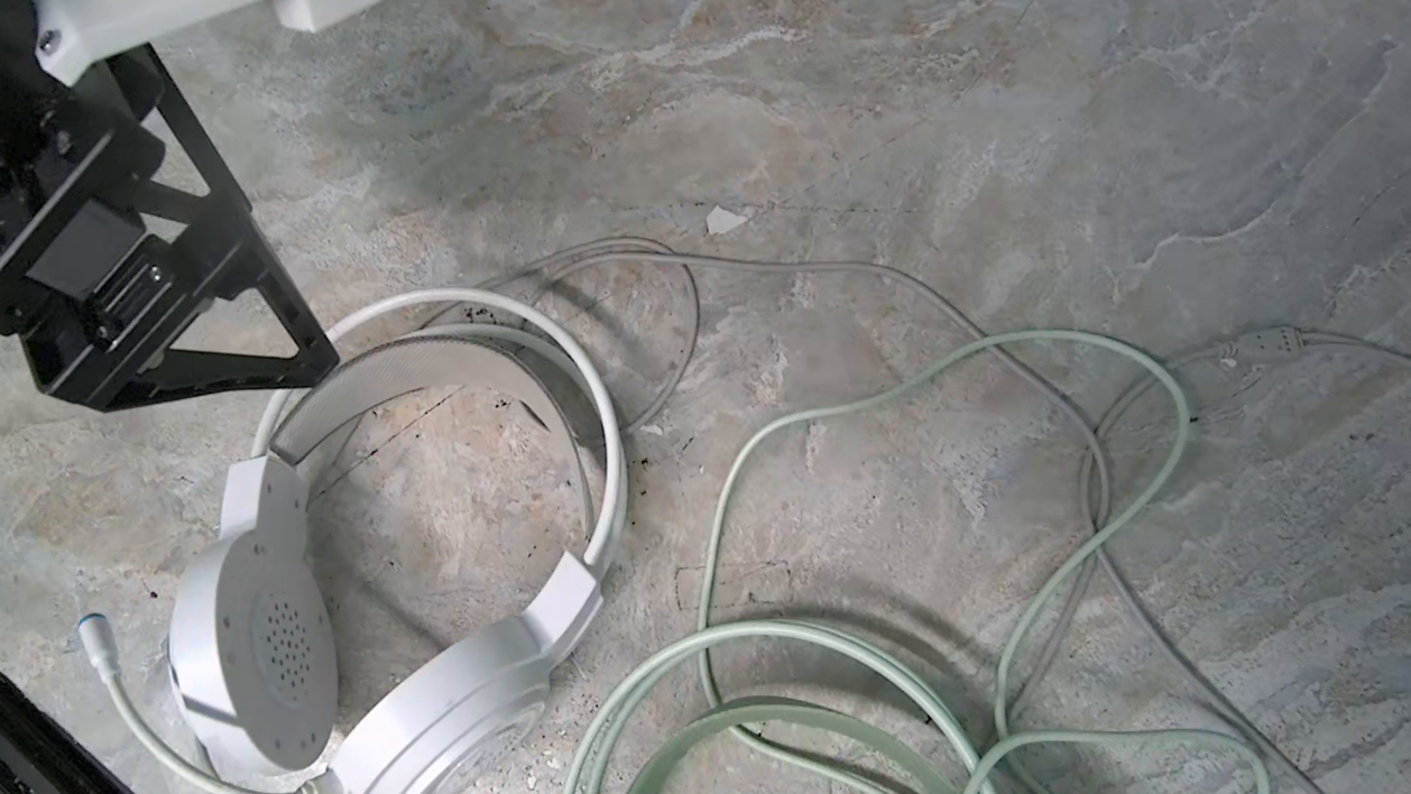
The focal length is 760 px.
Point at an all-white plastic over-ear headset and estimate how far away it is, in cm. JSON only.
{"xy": [248, 617], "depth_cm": 31.1}
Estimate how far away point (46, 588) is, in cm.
41.1
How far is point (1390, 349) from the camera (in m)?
0.349
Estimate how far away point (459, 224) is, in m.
0.422
